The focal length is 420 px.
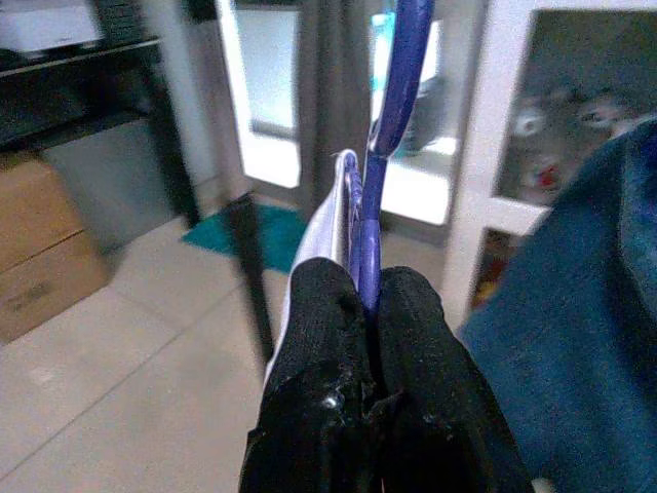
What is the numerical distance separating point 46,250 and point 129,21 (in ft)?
2.103

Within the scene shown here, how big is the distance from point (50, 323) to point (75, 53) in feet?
2.308

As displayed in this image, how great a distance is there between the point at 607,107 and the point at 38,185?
1.206 meters

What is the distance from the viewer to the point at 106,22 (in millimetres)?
1050

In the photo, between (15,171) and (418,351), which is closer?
(418,351)

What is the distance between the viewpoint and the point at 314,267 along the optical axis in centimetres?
8.2

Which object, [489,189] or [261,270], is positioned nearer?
[261,270]

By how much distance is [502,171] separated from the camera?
0.714 meters

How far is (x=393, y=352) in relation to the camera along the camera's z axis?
68 millimetres

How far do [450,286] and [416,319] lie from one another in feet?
2.794

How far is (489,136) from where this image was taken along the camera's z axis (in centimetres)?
67.8

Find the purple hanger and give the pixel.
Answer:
(395, 123)

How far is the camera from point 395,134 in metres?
0.074

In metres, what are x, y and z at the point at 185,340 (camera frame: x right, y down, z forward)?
(-0.366, 0.254, 1.049)

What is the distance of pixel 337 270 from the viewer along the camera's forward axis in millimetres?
82

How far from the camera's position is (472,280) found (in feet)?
2.752

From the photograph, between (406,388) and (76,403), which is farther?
(76,403)

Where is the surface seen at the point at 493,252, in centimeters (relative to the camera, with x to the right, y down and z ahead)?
(32.0, 2.2, 80.5)
